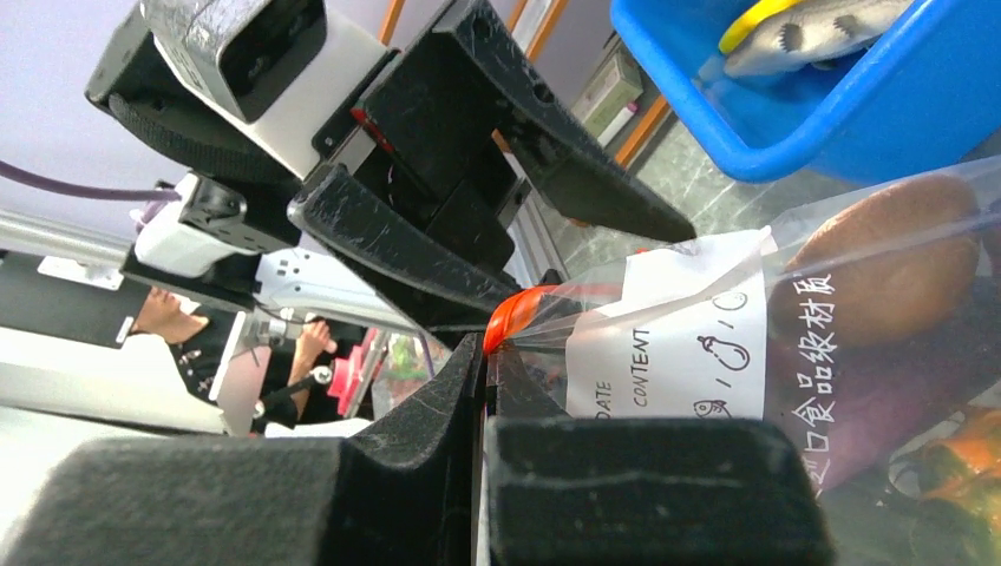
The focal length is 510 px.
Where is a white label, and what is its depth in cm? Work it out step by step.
Position in the image: (668, 366)
Edge pixels: (576, 325), (765, 325)
Apparent size = 765 − 576 = 189 px
True size ≈ 4.9 cm
Depth = focal length × true size / apparent size = 510 × 4.9 / 189 = 13.2 cm
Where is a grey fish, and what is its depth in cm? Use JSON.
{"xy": [822, 30], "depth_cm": 33.9}
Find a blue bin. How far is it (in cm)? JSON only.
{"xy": [877, 120], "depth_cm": 22.8}
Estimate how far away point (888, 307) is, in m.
0.129
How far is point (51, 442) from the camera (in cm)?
264.7
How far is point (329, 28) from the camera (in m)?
0.170
